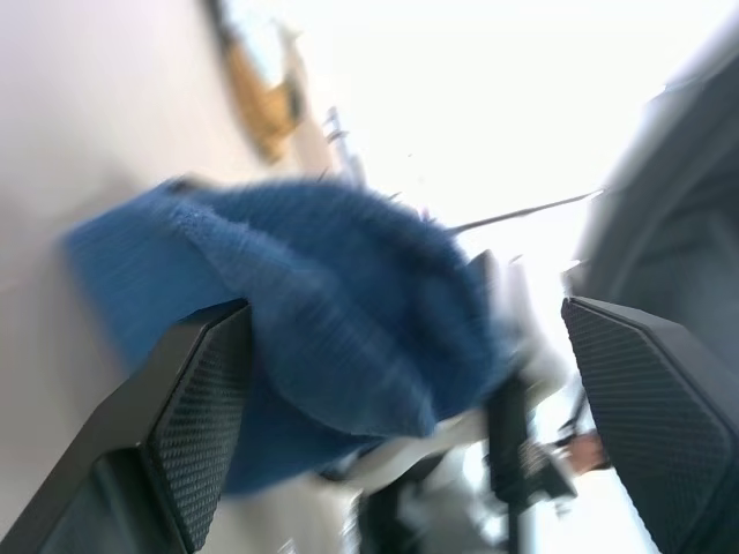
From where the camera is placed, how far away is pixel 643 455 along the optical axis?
7.2 centimetres

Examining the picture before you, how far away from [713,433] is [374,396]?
2.18 inches

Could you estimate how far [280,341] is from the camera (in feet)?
0.303

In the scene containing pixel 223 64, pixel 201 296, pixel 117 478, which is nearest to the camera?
pixel 117 478

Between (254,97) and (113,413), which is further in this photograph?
(254,97)

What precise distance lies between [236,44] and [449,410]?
1.007 feet

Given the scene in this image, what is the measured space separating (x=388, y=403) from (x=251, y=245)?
0.140ft

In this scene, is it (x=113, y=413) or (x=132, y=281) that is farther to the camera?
(x=132, y=281)

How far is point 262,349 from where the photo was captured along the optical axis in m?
0.094

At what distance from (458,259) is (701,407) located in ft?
0.170

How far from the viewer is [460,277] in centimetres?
10.0

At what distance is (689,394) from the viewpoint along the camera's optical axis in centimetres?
6.2

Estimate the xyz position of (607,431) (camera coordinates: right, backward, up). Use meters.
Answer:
(0.043, -0.084, -0.029)

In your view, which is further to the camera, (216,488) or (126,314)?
(126,314)

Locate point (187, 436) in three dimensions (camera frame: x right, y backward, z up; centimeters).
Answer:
(-2.8, -6.5, -2.4)

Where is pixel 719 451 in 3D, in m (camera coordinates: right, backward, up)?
(0.045, -0.058, -0.023)

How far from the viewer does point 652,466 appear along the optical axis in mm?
70

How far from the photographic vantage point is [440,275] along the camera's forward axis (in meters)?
0.100

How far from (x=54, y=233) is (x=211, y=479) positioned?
8.7 centimetres

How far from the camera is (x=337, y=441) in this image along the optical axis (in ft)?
0.379

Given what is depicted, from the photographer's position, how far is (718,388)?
6.2 centimetres

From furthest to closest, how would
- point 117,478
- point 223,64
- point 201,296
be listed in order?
point 223,64 → point 201,296 → point 117,478
